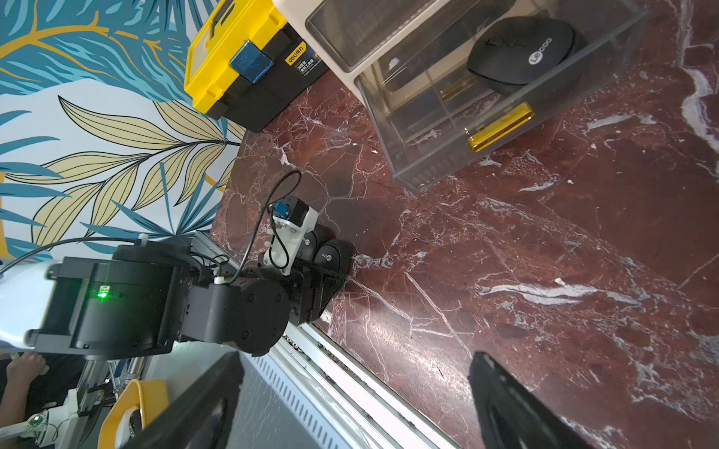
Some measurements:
1. Suppose the black mouse is slid to the right in the camera's view while the gripper stays still. Relative to the gripper, is the black mouse moving toward it or away from it?
Away from it
2. To nudge the gold handle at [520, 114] with the gripper, which way should the gripper head, left or right, from the camera's view?
Right
3. Which side of the gold handle is its near side to the gripper, right or left, as the camera sees it?
Left
